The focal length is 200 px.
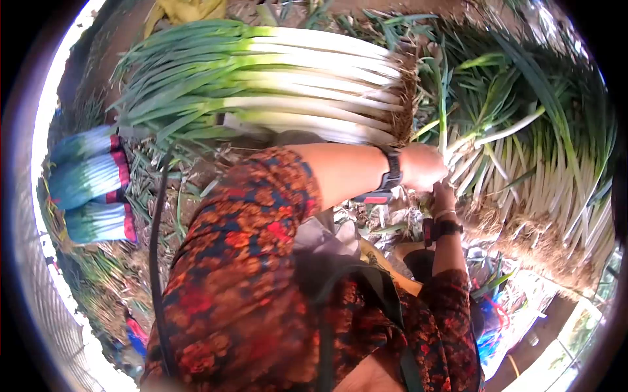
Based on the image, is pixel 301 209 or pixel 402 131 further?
pixel 402 131

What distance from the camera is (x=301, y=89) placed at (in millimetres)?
376

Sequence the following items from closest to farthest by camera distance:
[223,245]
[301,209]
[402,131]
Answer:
[223,245], [301,209], [402,131]

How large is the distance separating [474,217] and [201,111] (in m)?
0.930

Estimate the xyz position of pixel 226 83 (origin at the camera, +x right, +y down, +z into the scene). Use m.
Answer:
(-0.209, -0.260, 0.350)

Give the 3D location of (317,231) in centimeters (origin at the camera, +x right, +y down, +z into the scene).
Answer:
(-0.6, 5.0, 33.3)

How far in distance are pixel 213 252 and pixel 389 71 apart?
0.442 meters

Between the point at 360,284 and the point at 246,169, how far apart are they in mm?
211

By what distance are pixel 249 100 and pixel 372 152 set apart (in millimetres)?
290

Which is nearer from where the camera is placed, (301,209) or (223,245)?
(223,245)

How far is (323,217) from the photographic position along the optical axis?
33.2cm

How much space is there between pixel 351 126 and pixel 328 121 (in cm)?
4.8

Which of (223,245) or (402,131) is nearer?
(223,245)

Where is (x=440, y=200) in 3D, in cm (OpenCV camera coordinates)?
(30.4, -0.3, 45.2)

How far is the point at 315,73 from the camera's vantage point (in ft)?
1.191

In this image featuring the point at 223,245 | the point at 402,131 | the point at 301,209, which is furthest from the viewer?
the point at 402,131

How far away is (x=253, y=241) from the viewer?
154mm

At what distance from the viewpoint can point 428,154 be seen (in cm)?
29.5

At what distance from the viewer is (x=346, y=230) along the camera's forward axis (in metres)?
0.418

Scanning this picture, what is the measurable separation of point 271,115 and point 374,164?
255 millimetres

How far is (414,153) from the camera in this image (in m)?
0.287

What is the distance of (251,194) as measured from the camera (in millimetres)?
178

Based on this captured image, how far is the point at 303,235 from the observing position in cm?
32.9
